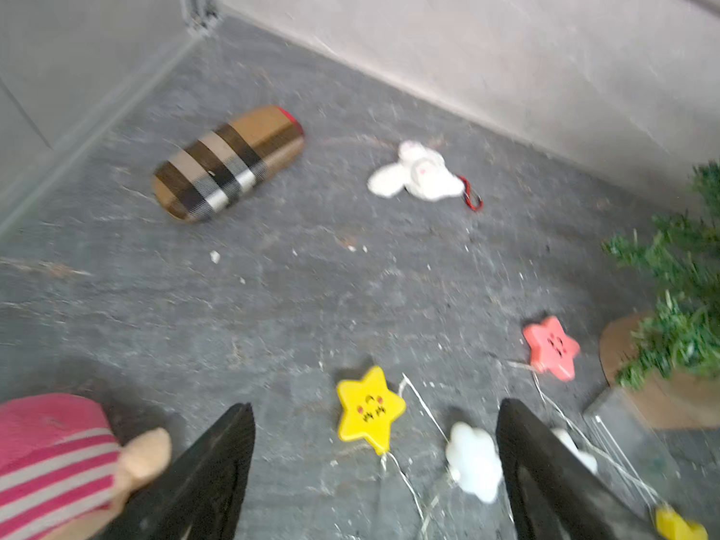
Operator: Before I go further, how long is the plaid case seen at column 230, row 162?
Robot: about 156 millimetres
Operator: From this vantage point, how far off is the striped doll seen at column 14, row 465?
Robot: about 157 millimetres
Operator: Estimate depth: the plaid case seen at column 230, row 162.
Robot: about 307 millimetres
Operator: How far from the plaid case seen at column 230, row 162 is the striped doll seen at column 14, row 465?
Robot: about 231 millimetres
